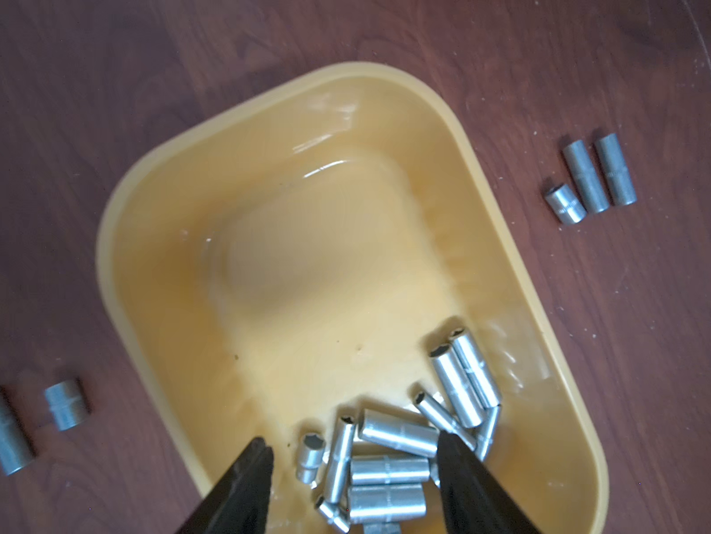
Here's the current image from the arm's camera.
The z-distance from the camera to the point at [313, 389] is 19.3 cm.
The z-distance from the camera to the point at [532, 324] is 14.6 cm.
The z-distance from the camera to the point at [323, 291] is 19.3 cm.
